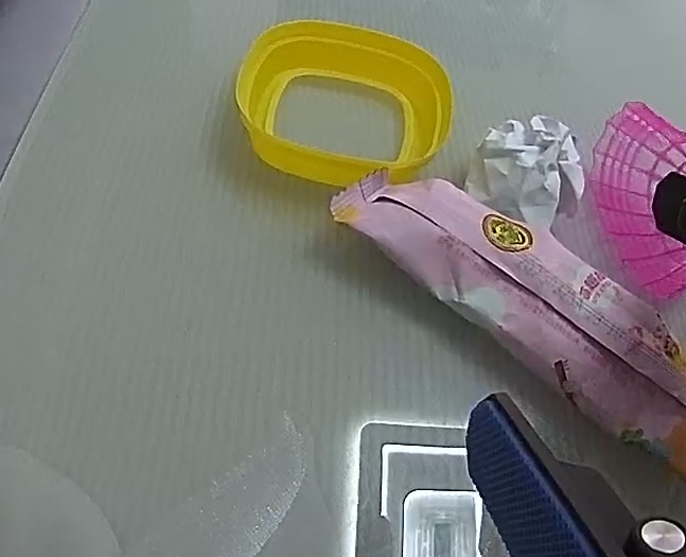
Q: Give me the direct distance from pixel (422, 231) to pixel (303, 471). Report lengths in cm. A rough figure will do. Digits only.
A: 7
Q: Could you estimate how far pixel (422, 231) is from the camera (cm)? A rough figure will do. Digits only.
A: 18
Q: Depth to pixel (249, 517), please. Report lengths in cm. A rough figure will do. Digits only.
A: 15
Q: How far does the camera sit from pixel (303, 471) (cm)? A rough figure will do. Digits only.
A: 16
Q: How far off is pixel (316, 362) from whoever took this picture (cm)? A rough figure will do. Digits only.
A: 18
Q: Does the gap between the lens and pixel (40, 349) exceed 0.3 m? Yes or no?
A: no
